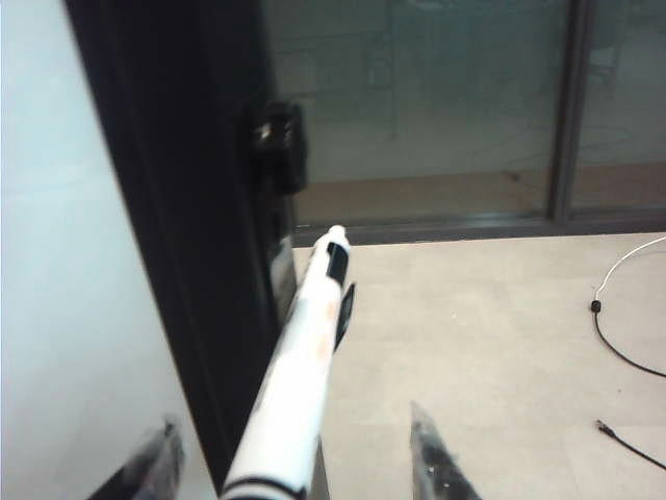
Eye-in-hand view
### Which of the point at (254,119) and the point at (351,23) is the camera farther from?
The point at (351,23) is deeper.

### Taking 2 ft as the threshold, is the point at (588,344) beyond it from the camera? Write 1 for yes and 0 for no.
1

### The point at (580,407) and the point at (578,332): which one is nearer to the camera?
The point at (580,407), by the look of it.

### Straight-line distance, the point at (588,344) to the point at (351,23) (feet)?
The distance is about 4.0 ft.

### At what distance from the camera does the point at (586,303) appear (feet)?
That's 4.9 ft.

### Roughly how far is the point at (586,303) from the point at (578,332) in the actual scene (feet)?
0.5 ft

### How far from the camera would you say the point at (408,330) is (feet)?
4.7 ft from the camera.

